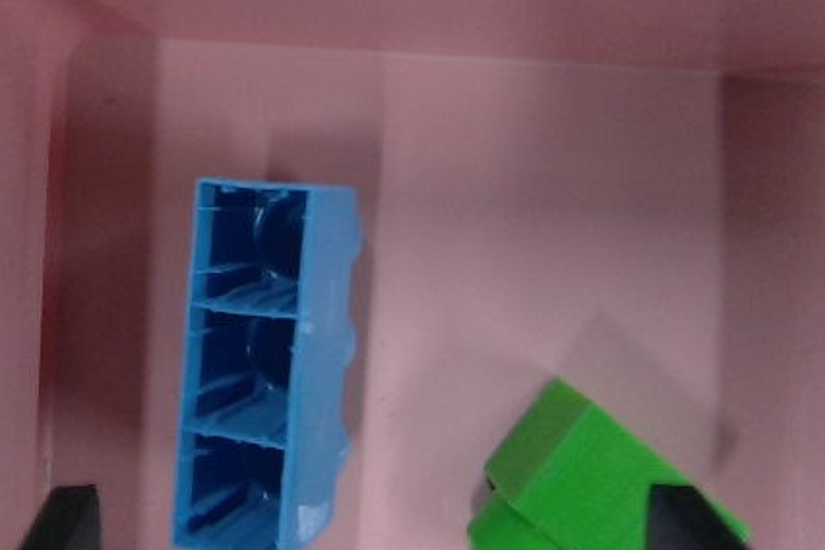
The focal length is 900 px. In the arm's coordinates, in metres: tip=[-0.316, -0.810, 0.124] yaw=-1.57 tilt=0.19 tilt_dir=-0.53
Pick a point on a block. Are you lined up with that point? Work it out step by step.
Block: at (264, 260)
Spot straight below the gripper: (327, 398)
Gap right in the image ≈ -0.017 m
Gap up in the image ≈ 0.039 m
Image right, in the arm's axes = (cos(yaw), sin(yaw)) = (cos(-1.57), sin(-1.57)) = (0.001, -1.000)
Image up, in the arm's axes = (-sin(yaw), cos(yaw)) = (1.000, 0.001)
Move = gap right * image right + gap up * image up = -0.017 * (0.001, -1.000) + 0.039 * (1.000, 0.001) = (0.039, 0.017) m
Target = tip + move = (-0.316, -0.810) + (0.039, 0.017) = (-0.277, -0.793) m
Distance to move = sqrt(0.039^2 + 0.017^2) = 0.043 m
Lined up (within 0.02 m)? 0.043 >= 0.02, so no
